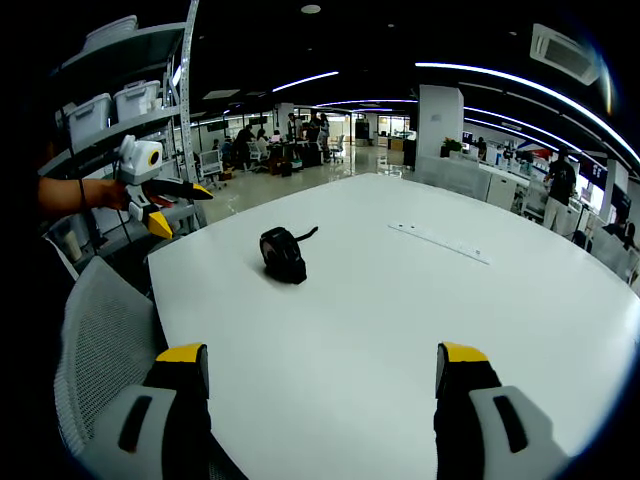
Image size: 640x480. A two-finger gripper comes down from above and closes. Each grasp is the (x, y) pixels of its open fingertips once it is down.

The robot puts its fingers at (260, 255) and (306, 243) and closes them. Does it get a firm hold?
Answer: Yes

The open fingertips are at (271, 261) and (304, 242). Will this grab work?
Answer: Yes

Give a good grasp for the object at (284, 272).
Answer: [[258, 249], [304, 246]]

